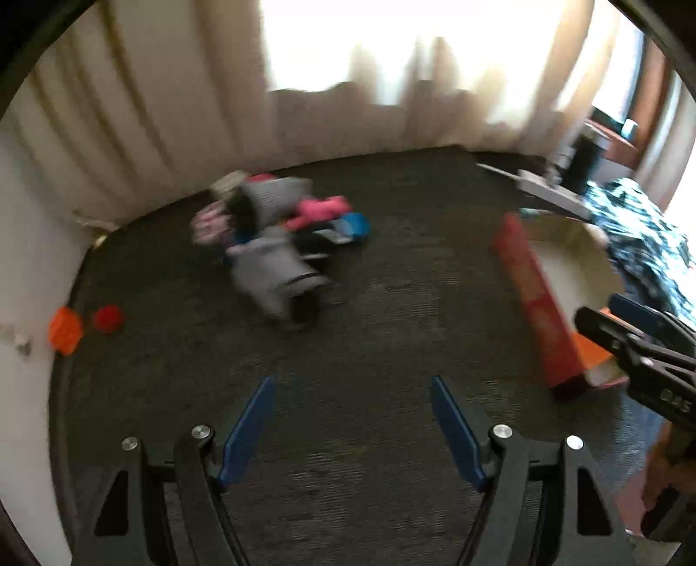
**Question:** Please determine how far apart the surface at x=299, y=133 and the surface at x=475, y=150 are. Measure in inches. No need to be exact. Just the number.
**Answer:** 15

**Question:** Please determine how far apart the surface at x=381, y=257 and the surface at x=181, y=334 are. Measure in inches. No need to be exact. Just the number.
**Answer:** 10

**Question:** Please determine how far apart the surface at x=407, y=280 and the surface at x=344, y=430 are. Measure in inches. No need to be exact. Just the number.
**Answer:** 7

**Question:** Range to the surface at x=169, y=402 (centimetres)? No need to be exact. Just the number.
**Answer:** 23

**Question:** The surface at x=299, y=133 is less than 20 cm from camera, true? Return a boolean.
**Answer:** False

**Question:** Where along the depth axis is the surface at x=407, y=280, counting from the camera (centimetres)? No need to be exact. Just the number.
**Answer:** 31

